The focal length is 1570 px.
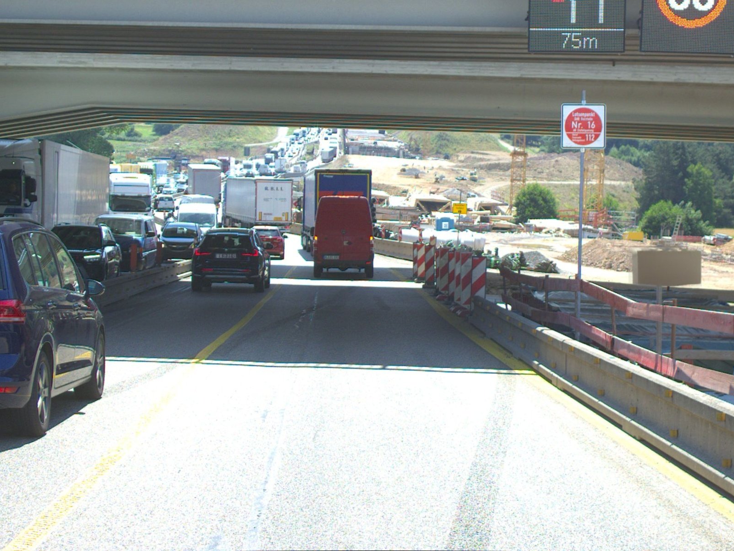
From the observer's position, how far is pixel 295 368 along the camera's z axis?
18565 millimetres

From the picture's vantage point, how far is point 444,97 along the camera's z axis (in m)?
54.0

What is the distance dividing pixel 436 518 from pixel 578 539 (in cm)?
88

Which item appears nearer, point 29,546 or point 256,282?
point 29,546

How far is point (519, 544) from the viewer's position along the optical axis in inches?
319

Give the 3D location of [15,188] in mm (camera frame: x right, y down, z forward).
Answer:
(-10319, -2524, 46151)

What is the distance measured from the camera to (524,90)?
53.3 meters

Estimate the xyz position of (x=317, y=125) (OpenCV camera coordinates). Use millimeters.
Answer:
(-2051, -6121, 64707)

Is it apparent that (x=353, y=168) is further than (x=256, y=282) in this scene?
Yes

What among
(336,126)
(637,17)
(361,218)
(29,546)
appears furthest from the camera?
(336,126)

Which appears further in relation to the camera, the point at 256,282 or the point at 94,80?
the point at 94,80

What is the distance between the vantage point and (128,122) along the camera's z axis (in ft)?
218

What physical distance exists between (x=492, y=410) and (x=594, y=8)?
29.0ft

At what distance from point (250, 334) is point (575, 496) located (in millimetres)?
14894

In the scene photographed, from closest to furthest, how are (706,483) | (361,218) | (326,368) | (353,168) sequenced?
(706,483) < (326,368) < (361,218) < (353,168)

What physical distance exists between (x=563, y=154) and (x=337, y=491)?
12.1 meters

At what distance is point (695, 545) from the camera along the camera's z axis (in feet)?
26.9

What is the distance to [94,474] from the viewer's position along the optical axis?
33.8 feet

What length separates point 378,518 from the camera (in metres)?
8.85

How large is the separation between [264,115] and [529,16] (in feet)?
120

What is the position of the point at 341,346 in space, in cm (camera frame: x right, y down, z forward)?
(-37, 99, 2225)

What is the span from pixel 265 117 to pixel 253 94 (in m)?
5.56

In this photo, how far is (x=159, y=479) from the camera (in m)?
10.2
